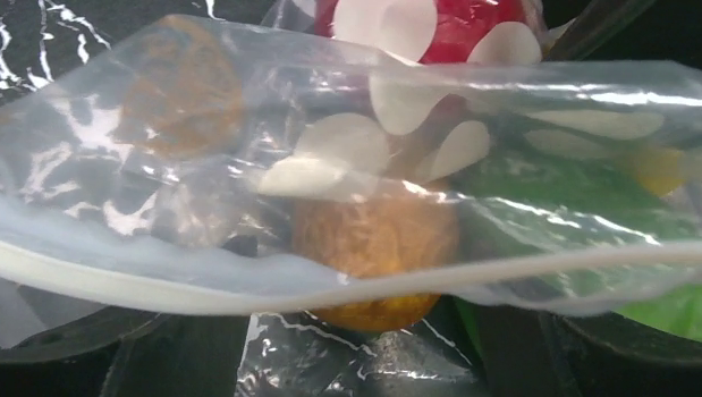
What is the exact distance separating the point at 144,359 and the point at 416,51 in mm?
95

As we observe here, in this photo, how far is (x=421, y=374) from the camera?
0.18 metres

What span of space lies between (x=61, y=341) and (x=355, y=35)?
0.10 metres

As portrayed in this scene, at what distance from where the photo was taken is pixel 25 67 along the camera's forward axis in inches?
6.43

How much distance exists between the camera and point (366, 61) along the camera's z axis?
0.12 m

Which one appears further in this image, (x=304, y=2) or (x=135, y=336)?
(x=304, y=2)

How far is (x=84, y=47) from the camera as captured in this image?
0.561ft

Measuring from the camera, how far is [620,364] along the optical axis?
0.195 feet

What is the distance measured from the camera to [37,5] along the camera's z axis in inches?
6.69

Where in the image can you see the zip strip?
(125,285)

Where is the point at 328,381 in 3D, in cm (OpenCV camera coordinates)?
(-0.7, 6.2, 16.7)

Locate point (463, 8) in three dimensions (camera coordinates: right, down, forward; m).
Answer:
(0.031, -0.052, 0.132)

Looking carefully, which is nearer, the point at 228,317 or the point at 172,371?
the point at 172,371

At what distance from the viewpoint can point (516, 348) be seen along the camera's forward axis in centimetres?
10.0

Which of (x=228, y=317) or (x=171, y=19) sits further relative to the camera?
(x=171, y=19)

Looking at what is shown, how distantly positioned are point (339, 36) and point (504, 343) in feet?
0.28

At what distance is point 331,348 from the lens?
0.17 metres
